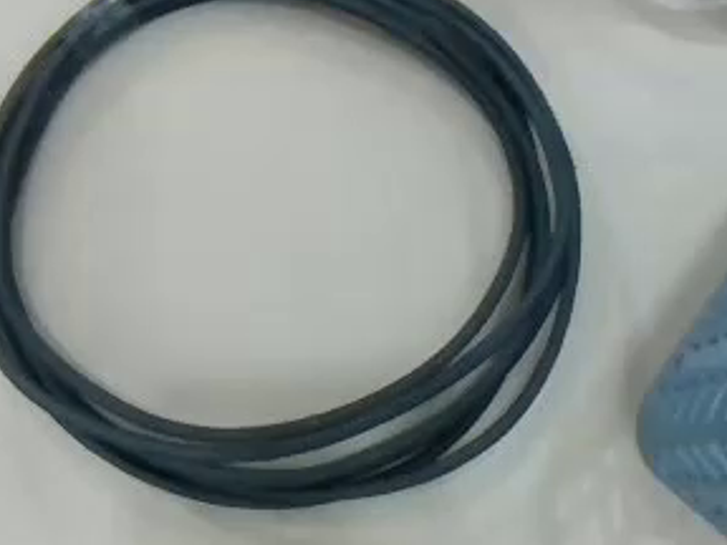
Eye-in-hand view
What distance is the point at column 82, row 248 from the camera at?
Approx. 251 millimetres

What depth would a depth sensor at the camera report for the point at column 79, row 543?
Approx. 235 millimetres

How far is the point at column 54, row 309 from me, looking through this camera?
Approx. 247 millimetres

Give the depth of the point at column 190, row 521 relative to the camera.
Approx. 239 millimetres

Taking depth into account, what's the distance between the point at column 54, row 309 and the point at column 46, row 11?
Approx. 91 millimetres

How far back from the lens is the point at column 599, row 533?
Approx. 248 millimetres

Along the viewing direction, how far away is the point at column 46, row 11?
Approx. 264 millimetres

What is the distance between the camera and the point at column 463, row 465?
Approx. 241 millimetres

